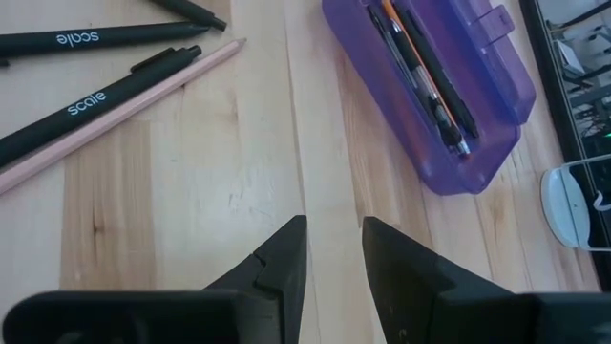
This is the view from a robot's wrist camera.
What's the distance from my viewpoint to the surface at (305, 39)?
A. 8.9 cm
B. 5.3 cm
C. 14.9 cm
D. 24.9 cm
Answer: D
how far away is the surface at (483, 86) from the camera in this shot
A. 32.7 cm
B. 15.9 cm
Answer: A
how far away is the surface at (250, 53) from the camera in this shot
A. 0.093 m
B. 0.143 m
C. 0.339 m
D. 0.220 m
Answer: D
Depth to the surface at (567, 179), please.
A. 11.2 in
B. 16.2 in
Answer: B
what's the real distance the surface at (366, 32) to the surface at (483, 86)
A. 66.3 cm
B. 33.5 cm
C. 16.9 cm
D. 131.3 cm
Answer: C
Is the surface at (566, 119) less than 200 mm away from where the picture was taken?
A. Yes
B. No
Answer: B
